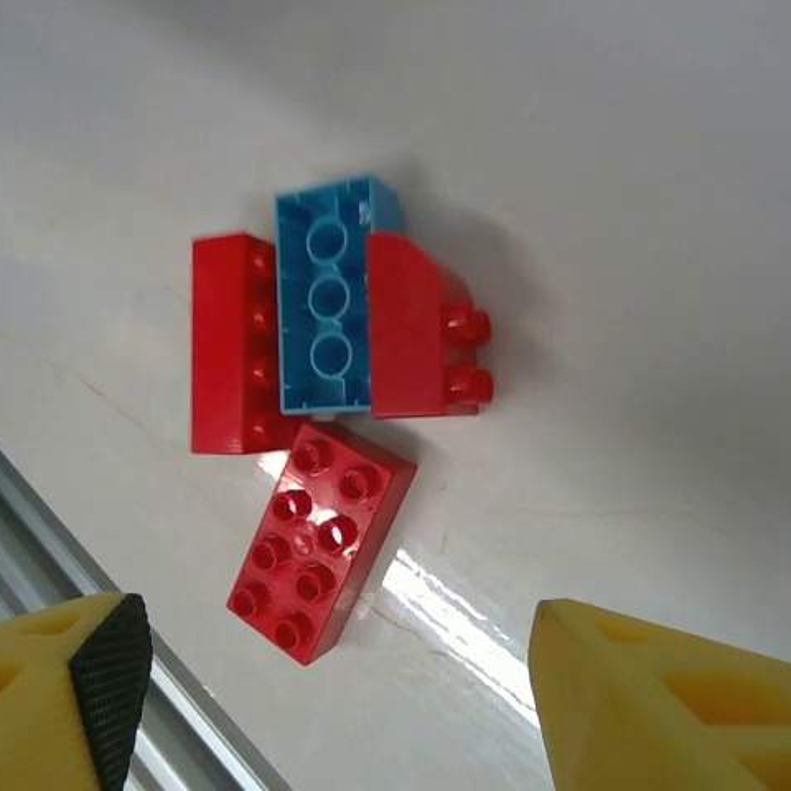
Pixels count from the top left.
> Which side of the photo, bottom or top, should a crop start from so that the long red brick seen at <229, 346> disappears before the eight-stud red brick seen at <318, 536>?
top
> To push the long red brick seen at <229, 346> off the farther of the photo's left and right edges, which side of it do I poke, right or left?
left
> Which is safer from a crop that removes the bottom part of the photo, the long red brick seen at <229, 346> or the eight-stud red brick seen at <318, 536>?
the long red brick
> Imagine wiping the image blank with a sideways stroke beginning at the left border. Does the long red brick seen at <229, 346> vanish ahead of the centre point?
yes
